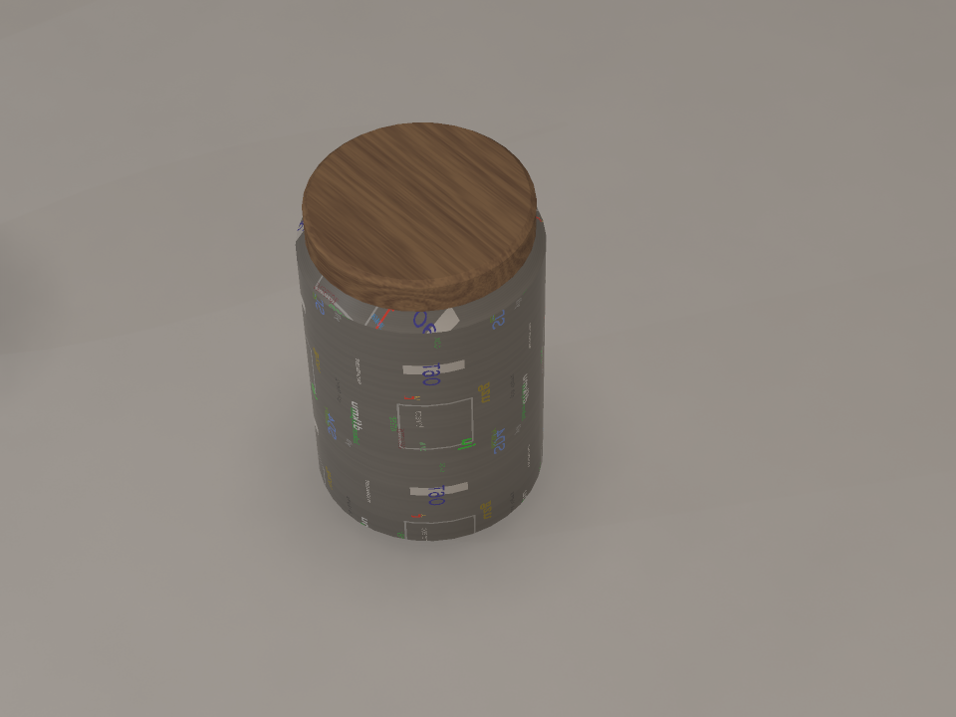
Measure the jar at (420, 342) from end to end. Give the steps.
Actual span ≈ 15.5 cm
Endpoints: (420, 122), (420, 540)
Span in pixels = 540 - 122 = 418 px
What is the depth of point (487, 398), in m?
0.754
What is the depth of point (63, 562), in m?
0.808
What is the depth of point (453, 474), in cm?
77.7
